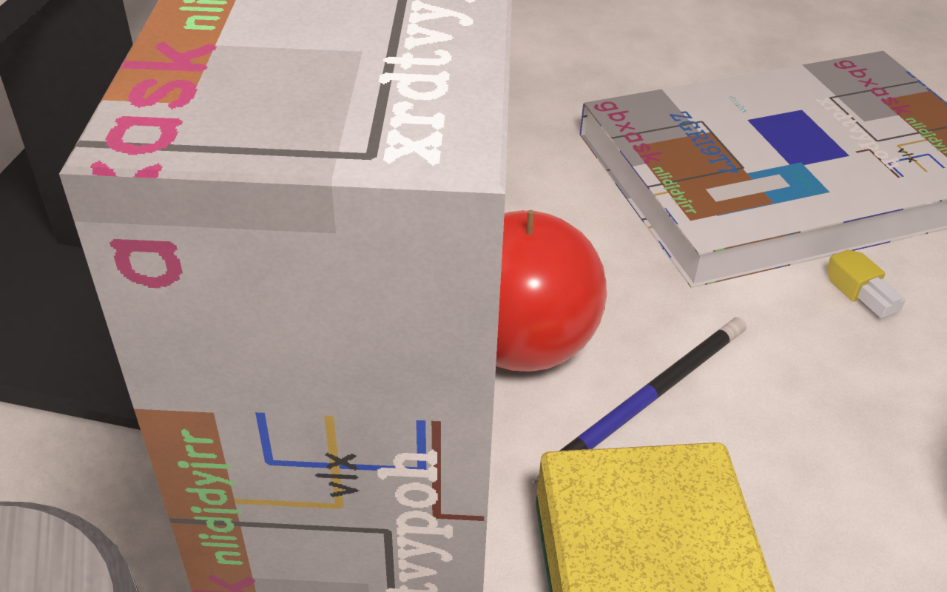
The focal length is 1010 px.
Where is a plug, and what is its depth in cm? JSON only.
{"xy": [863, 282], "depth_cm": 44.0}
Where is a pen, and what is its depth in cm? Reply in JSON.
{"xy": [656, 388], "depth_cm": 39.9}
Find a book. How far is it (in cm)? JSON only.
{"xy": [777, 163], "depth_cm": 48.7}
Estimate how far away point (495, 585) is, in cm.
34.1
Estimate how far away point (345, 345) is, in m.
0.157
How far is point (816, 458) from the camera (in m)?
0.384
